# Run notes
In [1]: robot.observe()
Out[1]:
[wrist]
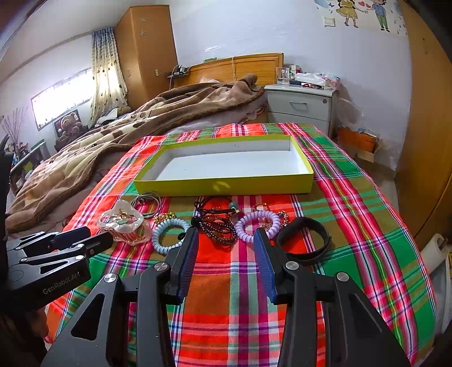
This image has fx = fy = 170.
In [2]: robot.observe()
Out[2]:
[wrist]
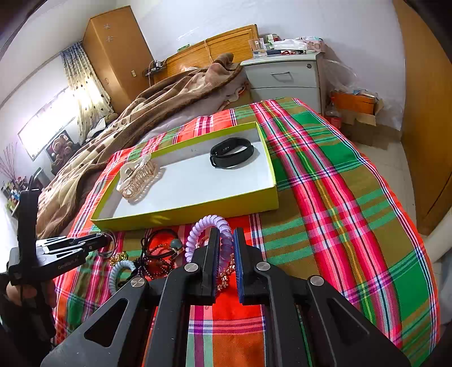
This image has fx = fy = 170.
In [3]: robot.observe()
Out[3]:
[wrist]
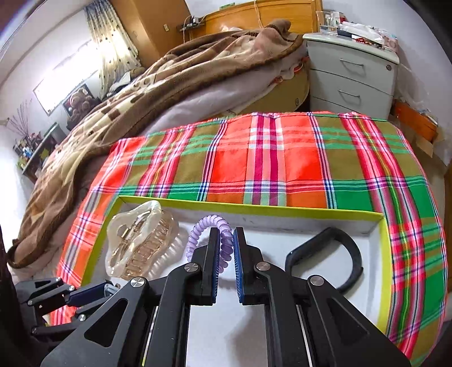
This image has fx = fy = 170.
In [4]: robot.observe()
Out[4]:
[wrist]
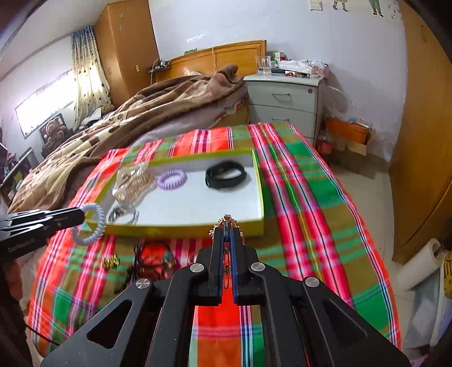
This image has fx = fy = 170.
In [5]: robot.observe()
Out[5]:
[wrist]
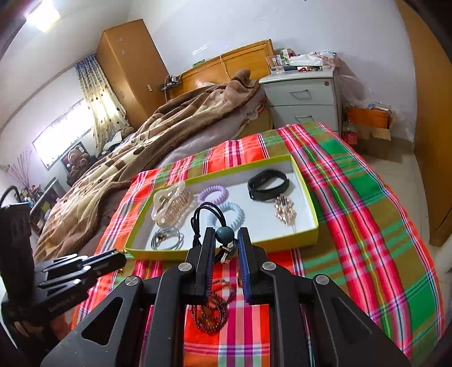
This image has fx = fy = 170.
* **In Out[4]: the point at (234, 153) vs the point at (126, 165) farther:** The point at (126, 165)
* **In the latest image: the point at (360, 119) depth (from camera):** 72.7 cm
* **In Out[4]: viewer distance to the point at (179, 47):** 138.5 cm
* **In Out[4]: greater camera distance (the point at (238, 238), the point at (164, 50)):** The point at (164, 50)
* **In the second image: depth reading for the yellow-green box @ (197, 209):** 17.2 cm
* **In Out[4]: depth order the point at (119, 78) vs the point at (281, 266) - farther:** The point at (119, 78)
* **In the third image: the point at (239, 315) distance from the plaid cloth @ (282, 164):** 15.4 cm
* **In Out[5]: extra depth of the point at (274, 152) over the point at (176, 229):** 6.9 cm
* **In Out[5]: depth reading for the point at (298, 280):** 7.0 cm
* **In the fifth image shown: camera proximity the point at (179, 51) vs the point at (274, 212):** The point at (274, 212)
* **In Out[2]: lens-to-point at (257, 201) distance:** 16.4 cm
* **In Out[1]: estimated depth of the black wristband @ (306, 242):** 17.3 cm
